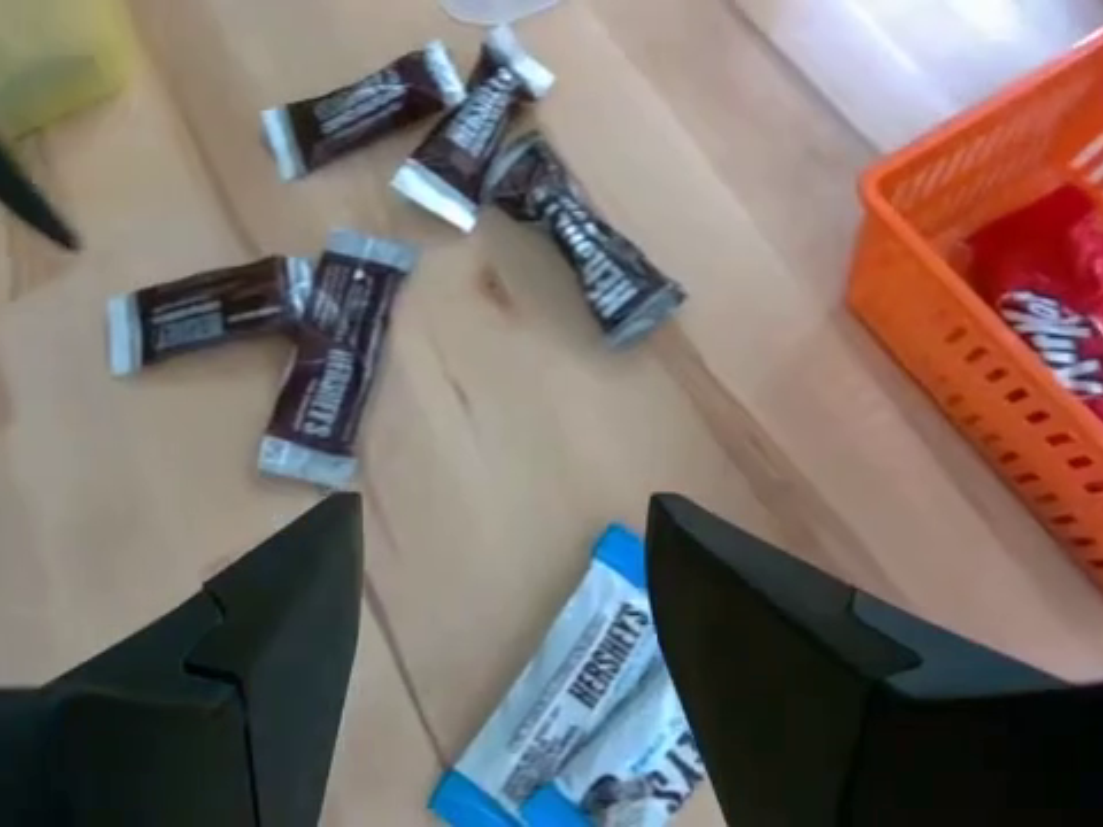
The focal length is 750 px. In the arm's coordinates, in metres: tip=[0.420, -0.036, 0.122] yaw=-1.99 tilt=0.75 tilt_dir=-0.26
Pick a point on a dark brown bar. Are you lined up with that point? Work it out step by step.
Dark brown bar: at (630, 290)
Going straight down, the gripper lands at: (546, 623)
Gap right in the picture ≈ 0.032 m
Gap up in the picture ≈ 0.102 m
Picture right, in the arm's axes = (cos(yaw), sin(yaw)) = (cos(-1.99), sin(-1.99)) = (-0.407, -0.913)
Picture up, in the arm's axes = (-sin(yaw), cos(yaw)) = (0.913, -0.407)
Move = gap right × picture right + gap up × picture up = 0.032 × (-0.407, -0.913) + 0.102 × (0.913, -0.407) = (0.080, -0.071) m
Target = tip + move = (0.420, -0.036) + (0.080, -0.071) = (0.500, -0.107) m
Length of the move = √(0.080² + (-0.071)²) = 0.107 m
Lined up (within 0.02 m)? 0.107 ≥ 0.02, so no
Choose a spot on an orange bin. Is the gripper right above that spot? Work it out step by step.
Orange bin: at (1085, 127)
Going straight down, the gripper lands at: (546, 623)
Gap right in the picture ≈ 0.177 m
Gap up in the picture ≈ 0.147 m
Picture right, in the arm's axes = (cos(yaw), sin(yaw)) = (cos(-1.99), sin(-1.99)) = (-0.407, -0.913)
Picture up, in the arm's axes = (-sin(yaw), cos(yaw)) = (0.913, -0.407)
Move = gap right × picture right + gap up × picture up = 0.177 × (-0.407, -0.913) + 0.147 × (0.913, -0.407) = (0.062, -0.221) m
Target = tip + move = (0.420, -0.036) + (0.062, -0.221) = (0.482, -0.257) m
Length of the move = √(0.062² + (-0.221)²) = 0.230 m
Lined up (within 0.02 m)? 0.230 ≥ 0.02, so no
